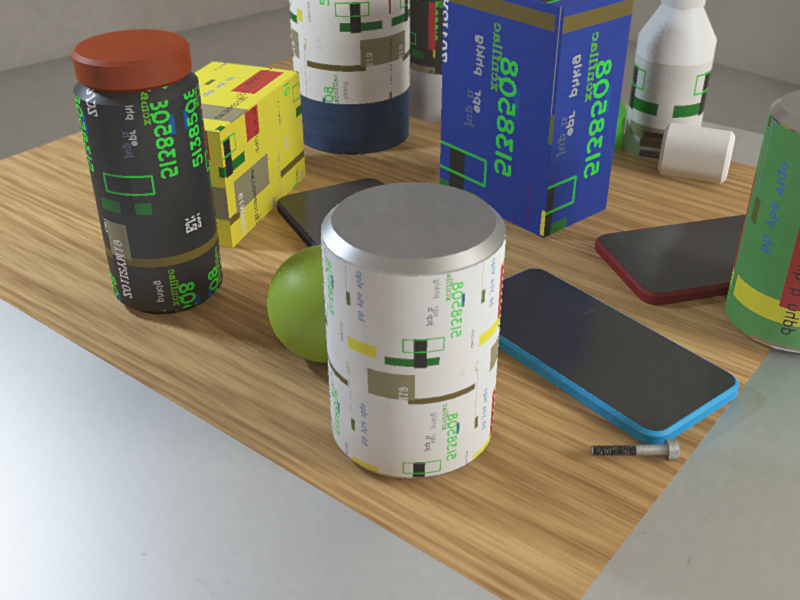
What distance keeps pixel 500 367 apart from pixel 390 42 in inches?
11.66

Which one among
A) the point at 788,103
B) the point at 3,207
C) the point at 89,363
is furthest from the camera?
the point at 3,207

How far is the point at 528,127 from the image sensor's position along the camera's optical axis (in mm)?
553

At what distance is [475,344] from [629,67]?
135.98 inches

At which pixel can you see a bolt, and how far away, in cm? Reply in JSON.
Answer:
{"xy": [640, 450], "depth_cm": 40.2}

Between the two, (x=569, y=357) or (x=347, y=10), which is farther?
(x=347, y=10)

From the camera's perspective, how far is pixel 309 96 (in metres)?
0.677

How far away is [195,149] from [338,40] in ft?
0.705

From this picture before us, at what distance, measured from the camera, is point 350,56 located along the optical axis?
0.649 m

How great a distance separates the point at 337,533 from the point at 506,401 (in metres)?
0.114

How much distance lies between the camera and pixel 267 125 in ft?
1.915

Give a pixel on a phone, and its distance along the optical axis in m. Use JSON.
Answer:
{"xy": [608, 358], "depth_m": 0.456}

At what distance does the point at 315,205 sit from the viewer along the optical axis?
0.600m

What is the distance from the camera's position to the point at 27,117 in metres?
3.144

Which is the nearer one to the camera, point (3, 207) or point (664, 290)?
point (664, 290)

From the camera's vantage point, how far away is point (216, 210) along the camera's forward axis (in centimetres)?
55.7

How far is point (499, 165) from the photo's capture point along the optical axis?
585mm

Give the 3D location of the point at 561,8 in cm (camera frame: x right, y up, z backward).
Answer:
(8.9, 16.0, -50.2)

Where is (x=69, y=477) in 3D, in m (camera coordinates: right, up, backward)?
(-0.144, -0.077, -0.398)
